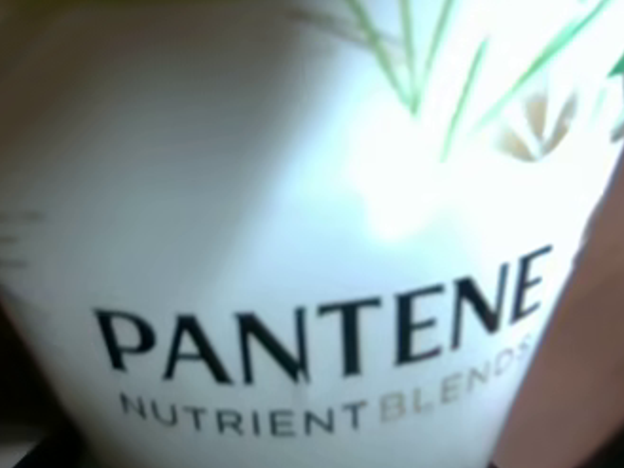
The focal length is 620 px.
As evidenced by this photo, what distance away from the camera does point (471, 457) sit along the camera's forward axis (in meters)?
0.066

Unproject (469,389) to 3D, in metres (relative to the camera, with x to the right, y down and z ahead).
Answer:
(0.014, 0.014, 0.060)

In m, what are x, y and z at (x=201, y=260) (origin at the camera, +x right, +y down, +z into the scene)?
(-0.009, 0.002, 0.048)

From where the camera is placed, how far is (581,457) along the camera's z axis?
0.342 m

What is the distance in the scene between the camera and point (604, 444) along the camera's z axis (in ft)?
1.167

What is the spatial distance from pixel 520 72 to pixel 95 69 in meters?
0.032

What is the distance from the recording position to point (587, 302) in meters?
0.205

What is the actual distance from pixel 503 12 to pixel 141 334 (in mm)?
38

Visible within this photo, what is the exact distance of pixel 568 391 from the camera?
0.251 metres

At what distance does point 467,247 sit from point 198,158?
24 millimetres

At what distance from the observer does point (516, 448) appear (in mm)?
255

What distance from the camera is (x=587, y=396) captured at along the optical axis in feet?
0.901

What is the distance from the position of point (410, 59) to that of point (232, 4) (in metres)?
0.013

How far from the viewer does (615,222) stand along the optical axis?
0.181m

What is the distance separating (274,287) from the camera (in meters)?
0.049

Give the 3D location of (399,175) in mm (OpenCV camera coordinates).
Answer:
(6, -5, 48)

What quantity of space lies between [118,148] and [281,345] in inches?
0.81
